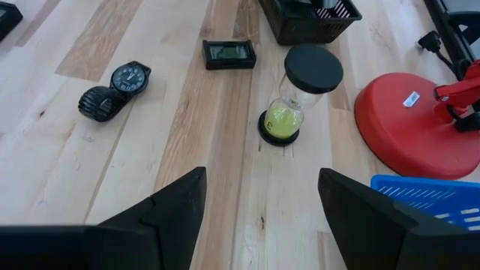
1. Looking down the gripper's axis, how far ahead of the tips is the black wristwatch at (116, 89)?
15.1 cm
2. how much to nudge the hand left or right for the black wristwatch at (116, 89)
left 13.6 cm
